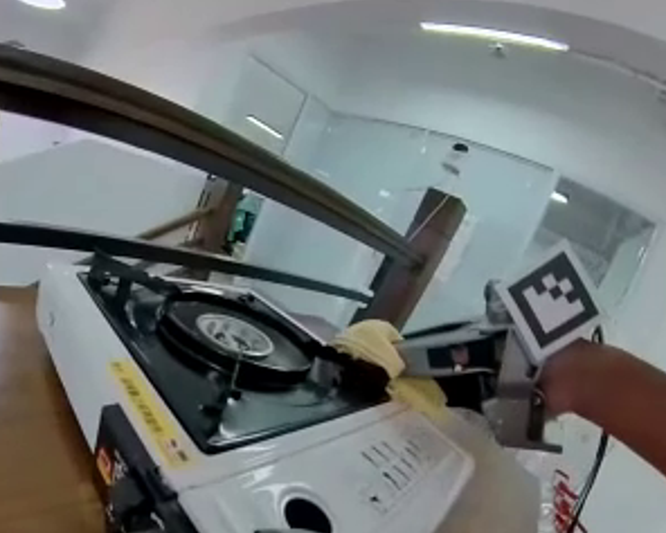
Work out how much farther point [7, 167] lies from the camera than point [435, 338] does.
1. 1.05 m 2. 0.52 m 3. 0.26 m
1
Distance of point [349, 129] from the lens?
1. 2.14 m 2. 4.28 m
2
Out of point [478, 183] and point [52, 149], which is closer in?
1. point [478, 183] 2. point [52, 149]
2
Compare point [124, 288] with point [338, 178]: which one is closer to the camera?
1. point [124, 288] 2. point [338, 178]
1
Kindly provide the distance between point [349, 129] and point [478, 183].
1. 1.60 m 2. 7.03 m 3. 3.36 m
1
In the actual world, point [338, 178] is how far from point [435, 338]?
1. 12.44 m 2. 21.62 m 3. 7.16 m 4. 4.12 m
4
